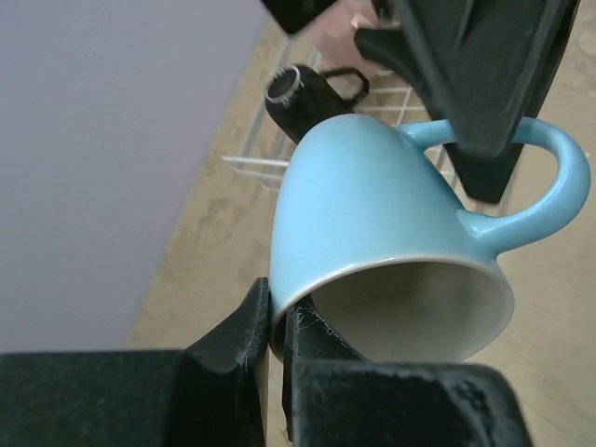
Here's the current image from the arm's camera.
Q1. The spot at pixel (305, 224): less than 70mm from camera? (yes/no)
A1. no

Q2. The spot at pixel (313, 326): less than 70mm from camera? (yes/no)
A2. no

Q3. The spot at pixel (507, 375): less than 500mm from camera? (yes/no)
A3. yes

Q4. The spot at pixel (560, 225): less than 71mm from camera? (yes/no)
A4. no

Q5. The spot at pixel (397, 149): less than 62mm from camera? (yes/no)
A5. no

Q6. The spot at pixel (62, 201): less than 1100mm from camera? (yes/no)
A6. yes

